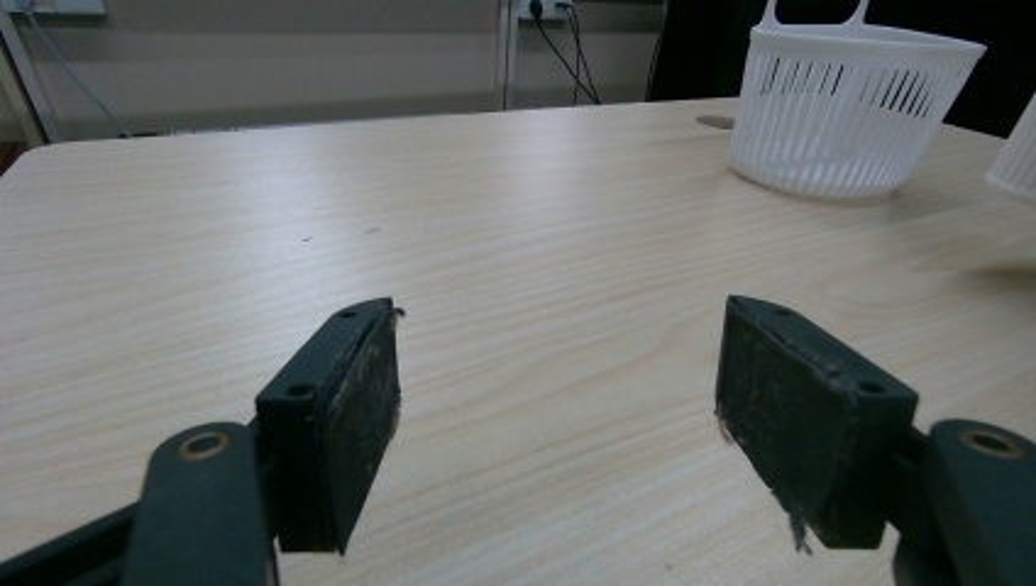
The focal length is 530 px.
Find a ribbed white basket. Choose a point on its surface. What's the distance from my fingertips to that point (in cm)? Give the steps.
Where the fingertips would meet: at (563, 328), depth ≈ 11.4 cm
Ribbed white basket: at (851, 86), depth ≈ 32.1 cm
Ahead = object depth - fingertip depth = 32.1 - 11.4 = 20.7 cm
Right of the fingertips ≈ 19.4 cm
Down from the fingertips ≈ -13.4 cm
Straight-line distance = √(ahead² + right² + down²) = √(20.7² + 19.4² + (-13.4)²) = 31.4 cm
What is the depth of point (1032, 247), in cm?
32.4
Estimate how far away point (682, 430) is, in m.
0.176
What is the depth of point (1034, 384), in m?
0.211
